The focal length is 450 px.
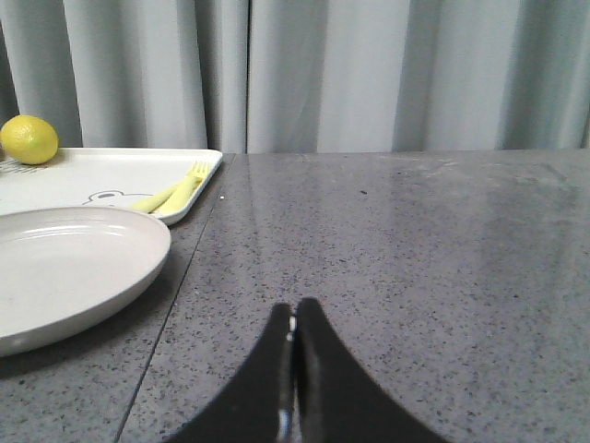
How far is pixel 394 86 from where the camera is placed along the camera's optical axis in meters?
0.674

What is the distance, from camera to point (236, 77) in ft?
2.180

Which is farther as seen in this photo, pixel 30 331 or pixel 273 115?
pixel 273 115

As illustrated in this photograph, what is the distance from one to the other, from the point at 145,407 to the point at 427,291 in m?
0.200

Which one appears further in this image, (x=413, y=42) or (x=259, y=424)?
(x=413, y=42)

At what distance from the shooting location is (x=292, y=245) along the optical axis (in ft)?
1.297

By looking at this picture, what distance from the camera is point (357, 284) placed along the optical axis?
1.096 ft

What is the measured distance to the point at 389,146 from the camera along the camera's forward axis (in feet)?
2.331

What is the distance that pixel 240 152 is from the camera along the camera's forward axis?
2.329ft

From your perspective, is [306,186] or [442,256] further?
[306,186]

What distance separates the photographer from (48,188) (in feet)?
1.748

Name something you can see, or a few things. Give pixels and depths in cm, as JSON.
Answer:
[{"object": "plate", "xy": [64, 271], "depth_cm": 34.8}, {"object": "pale yellow fork", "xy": [175, 192], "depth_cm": 48.7}, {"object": "tray", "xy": [101, 175], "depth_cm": 57.8}]

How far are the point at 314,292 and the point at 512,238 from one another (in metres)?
0.202

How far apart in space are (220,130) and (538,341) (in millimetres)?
541

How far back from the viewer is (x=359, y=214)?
1.524 feet

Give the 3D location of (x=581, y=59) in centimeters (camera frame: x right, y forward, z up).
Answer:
(42.4, 67.0, 22.1)

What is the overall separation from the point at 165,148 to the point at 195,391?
1.751ft

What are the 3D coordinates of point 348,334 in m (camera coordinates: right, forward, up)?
(0.034, 0.279, -0.076)
